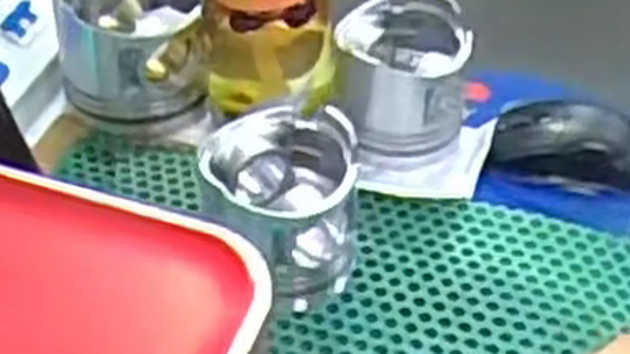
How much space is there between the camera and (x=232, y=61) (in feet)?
2.81

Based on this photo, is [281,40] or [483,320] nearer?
[483,320]

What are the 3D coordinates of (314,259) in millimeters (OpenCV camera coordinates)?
(-1, 48, 703)

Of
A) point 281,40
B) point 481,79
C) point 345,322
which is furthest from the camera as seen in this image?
point 481,79

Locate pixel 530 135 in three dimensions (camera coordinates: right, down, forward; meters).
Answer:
(0.150, -0.030, 0.840)

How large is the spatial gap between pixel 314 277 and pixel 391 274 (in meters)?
0.06

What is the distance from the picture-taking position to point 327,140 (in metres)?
0.72

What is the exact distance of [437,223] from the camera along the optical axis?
0.78 meters

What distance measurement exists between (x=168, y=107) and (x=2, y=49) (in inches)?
5.55

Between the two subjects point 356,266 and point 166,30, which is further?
point 166,30

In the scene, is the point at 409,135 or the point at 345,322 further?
the point at 409,135

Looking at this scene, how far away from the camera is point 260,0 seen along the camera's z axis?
0.78m

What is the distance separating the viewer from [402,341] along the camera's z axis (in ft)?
2.32

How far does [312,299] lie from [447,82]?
186 millimetres

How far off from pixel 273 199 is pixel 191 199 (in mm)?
97

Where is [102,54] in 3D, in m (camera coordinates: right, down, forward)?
(-0.148, -0.085, 0.815)

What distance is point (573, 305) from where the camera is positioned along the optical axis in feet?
2.41

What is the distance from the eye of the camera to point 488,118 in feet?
2.95

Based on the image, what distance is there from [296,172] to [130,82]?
0.512 feet

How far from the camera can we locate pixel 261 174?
736 millimetres

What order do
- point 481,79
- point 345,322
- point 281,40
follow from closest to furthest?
1. point 345,322
2. point 281,40
3. point 481,79

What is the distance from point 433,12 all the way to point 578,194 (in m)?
0.17

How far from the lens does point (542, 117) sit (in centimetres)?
84.4
